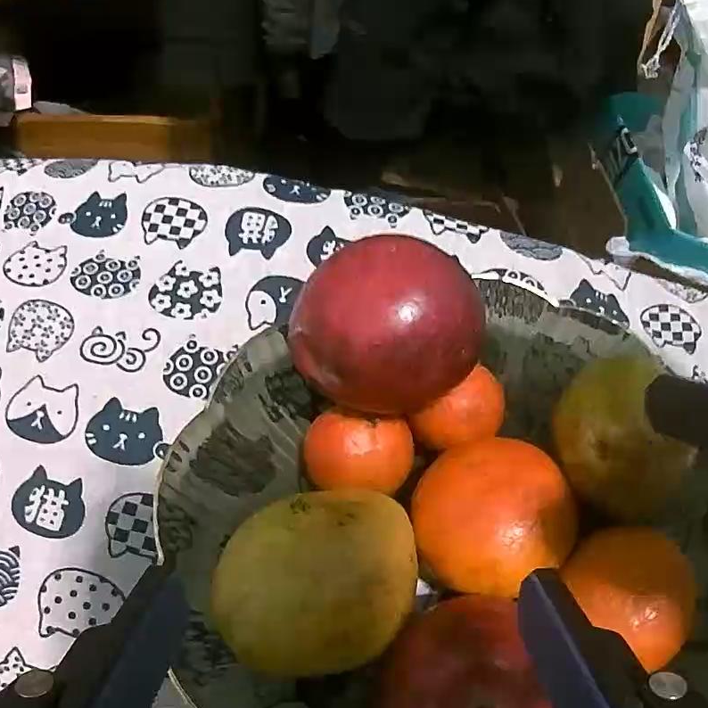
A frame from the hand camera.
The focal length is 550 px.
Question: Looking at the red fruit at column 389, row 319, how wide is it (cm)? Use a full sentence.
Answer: The red fruit at column 389, row 319 is roughly 6.6 cm across.

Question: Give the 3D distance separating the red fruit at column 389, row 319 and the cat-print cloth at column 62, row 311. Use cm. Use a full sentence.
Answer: The direct distance between the red fruit at column 389, row 319 and the cat-print cloth at column 62, row 311 works out to 19.6 cm.

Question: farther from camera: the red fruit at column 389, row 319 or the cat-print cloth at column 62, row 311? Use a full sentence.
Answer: Out of the red fruit at column 389, row 319 and the cat-print cloth at column 62, row 311, the one further from the camera is the cat-print cloth.

